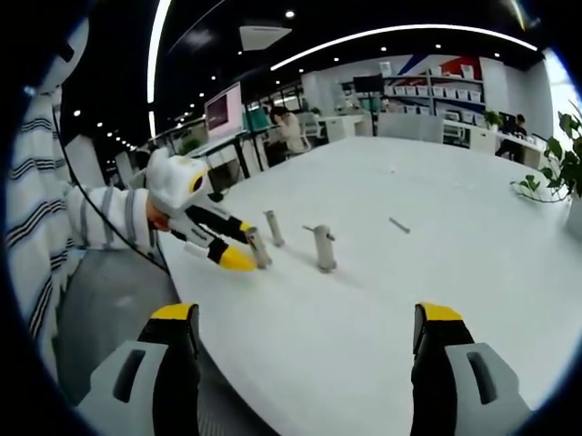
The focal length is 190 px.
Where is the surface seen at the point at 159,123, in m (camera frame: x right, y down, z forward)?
(-3.866, -2.679, 3.727)

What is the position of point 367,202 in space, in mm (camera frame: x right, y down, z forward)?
(142, -41, 389)

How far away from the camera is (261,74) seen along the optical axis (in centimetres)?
153.0

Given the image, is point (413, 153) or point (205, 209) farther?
point (413, 153)

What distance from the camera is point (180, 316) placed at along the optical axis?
7.5 centimetres

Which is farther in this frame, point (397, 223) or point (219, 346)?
point (397, 223)

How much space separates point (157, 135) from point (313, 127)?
13.778ft

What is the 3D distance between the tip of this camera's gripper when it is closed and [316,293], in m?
0.105

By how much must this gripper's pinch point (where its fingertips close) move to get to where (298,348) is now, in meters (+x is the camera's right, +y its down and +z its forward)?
(-0.006, 0.069, 0.042)

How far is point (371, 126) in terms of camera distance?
11.381ft

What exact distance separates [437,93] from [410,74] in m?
0.839

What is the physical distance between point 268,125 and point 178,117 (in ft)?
13.836

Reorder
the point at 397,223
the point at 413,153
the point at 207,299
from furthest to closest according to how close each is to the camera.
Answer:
the point at 413,153 → the point at 397,223 → the point at 207,299

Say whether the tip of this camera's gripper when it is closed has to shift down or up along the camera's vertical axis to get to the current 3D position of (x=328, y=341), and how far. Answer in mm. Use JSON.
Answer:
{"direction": "down", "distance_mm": 61}

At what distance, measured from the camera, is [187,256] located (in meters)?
0.347

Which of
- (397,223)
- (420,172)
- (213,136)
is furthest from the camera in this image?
(213,136)

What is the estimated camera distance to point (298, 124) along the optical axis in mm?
2348

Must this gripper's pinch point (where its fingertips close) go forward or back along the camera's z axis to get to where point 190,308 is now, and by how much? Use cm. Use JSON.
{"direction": "back", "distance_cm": 4.0}

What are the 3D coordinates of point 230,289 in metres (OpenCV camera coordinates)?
(-0.102, 0.099, 0.257)

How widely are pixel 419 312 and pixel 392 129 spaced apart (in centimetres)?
118.0

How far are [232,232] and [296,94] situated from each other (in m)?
6.119

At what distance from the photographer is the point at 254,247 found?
0.860ft

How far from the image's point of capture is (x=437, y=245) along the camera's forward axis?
0.785ft

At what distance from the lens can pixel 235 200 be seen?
1.790ft

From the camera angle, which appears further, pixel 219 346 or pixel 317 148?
pixel 317 148

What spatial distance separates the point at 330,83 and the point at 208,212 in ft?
20.497

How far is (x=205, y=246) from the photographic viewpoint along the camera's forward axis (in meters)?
0.222
